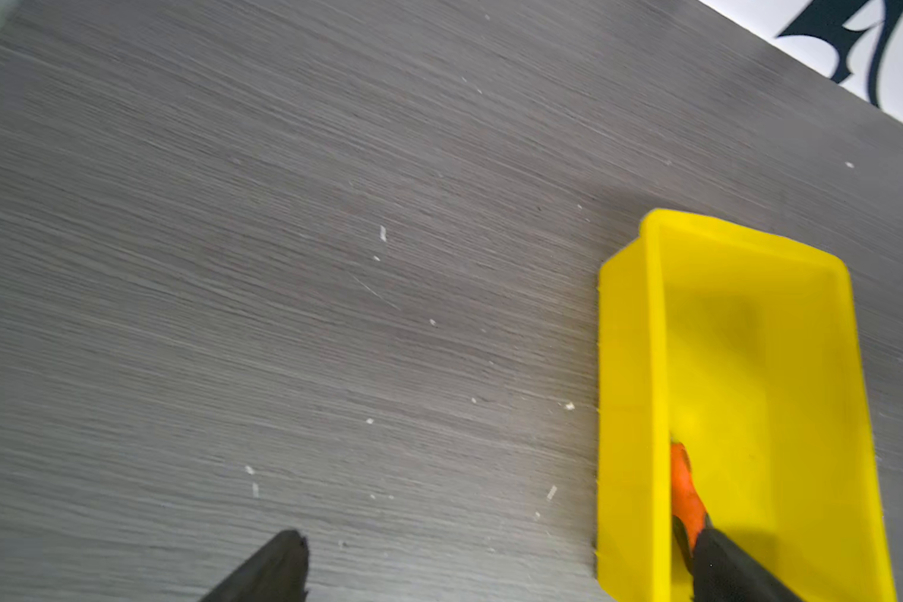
Measured left/right from the fingertips, the bin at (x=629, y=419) sits 9.2 cm right.
In the gripper's forward direction, the gap from the tips to the screwdriver handle measures 14.9 cm.
Ignoring sideways offset, the bin is ahead of the fingertips along the approach axis by 13.8 cm.
Compared with the jaws, the screwdriver handle is off to the right.
